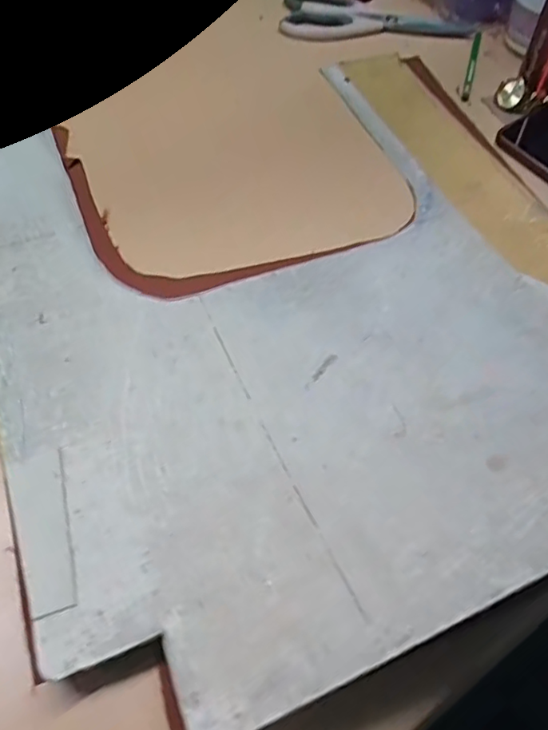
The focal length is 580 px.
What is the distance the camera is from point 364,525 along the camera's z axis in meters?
0.318

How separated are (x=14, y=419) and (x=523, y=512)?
1.003 feet

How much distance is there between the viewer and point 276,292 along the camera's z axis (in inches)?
17.06

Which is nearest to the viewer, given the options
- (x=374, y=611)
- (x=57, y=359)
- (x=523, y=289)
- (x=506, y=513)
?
(x=374, y=611)

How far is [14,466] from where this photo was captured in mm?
347

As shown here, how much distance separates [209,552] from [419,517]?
0.117 m

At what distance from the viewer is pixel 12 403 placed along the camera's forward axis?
0.371 meters

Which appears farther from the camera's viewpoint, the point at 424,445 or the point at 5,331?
the point at 5,331

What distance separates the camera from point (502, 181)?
514mm

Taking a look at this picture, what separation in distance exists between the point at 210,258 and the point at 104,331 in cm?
18.2

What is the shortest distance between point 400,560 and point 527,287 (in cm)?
24.4

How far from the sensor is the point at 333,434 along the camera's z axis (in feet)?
1.177

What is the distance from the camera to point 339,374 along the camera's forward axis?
0.389 metres

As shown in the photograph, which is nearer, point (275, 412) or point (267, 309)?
point (275, 412)

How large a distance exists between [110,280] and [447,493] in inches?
10.87

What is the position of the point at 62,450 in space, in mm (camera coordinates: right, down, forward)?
(-128, 52, 353)

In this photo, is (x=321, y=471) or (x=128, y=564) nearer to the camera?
(x=128, y=564)

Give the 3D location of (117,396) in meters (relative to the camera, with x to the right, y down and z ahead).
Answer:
(-0.101, 0.020, 0.377)

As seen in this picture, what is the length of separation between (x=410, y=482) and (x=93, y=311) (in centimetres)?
24.6

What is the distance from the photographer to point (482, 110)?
1.892 ft

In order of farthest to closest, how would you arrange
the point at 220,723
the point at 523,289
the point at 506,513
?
the point at 523,289 → the point at 506,513 → the point at 220,723

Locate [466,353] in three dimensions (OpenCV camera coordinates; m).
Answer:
(0.131, -0.008, 0.393)

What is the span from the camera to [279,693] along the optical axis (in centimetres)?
26.5
